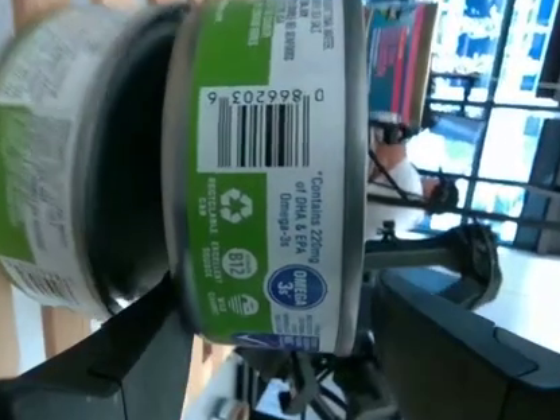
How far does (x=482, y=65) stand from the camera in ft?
12.084

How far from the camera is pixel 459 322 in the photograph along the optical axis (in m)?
0.078

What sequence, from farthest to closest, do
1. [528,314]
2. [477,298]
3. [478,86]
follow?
[528,314]
[478,86]
[477,298]

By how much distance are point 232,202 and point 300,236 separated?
1.4 cm

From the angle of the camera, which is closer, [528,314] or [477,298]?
[477,298]

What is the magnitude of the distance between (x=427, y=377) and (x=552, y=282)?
205.31 inches

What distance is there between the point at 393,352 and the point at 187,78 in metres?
0.069

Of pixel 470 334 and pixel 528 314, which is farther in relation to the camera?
pixel 528 314

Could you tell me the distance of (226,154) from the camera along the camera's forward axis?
0.078 m

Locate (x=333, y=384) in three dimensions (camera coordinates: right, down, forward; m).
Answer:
(0.062, 0.207, 0.520)

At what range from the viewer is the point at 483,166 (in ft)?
12.750

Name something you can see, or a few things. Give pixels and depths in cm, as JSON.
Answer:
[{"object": "green-label tin", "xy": [269, 160], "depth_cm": 7.7}]

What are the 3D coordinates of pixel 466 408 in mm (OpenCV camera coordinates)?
(29, 31, 69)

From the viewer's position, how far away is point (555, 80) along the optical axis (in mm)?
3783

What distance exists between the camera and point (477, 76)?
3.711 metres

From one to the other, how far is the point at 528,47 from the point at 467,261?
3.647m

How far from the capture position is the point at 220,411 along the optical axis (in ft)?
2.348

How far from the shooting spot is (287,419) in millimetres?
807
